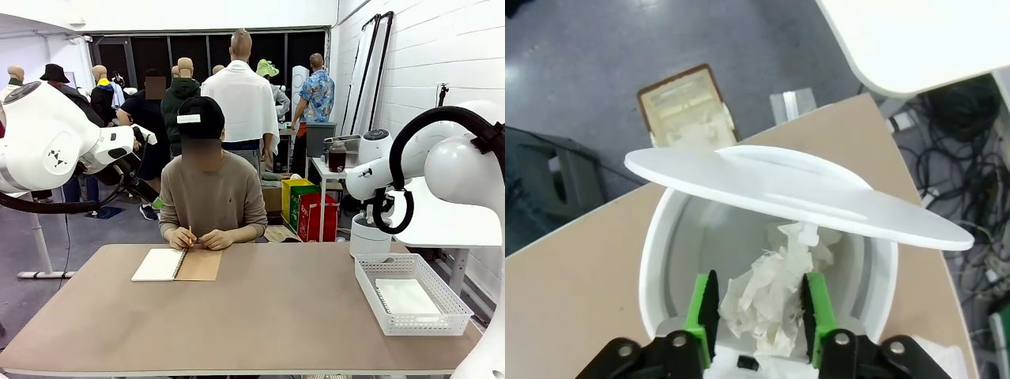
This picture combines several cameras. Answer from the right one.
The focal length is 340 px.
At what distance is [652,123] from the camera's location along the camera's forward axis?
3.413 ft

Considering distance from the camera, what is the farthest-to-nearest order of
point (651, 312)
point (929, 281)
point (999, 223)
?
1. point (999, 223)
2. point (929, 281)
3. point (651, 312)

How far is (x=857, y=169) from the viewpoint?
0.309m

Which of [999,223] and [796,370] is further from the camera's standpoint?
[999,223]

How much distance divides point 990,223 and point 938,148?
0.383 m

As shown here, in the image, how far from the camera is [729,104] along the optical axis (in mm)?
1229

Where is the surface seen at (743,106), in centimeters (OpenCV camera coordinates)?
(-5.1, -30.1, 122.7)

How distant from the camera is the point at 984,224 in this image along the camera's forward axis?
1162 mm

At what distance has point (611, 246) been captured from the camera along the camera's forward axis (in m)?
0.301

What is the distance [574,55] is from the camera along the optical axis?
4.096 ft

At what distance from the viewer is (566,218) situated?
81.0cm

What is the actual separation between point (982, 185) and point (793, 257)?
1.370 meters

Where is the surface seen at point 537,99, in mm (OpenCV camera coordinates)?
(-940, -386, 1226)

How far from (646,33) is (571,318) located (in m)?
1.255

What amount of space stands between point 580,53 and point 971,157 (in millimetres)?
1667

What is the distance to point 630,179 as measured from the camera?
1.194 metres

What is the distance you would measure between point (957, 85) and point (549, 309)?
4.645 feet

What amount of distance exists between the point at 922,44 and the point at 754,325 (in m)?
0.347

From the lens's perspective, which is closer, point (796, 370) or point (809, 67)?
point (796, 370)

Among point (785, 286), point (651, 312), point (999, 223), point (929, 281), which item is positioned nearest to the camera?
point (785, 286)

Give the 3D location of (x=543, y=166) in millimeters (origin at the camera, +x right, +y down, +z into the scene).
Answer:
(-585, -64, 813)

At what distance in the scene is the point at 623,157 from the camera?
47.35 inches
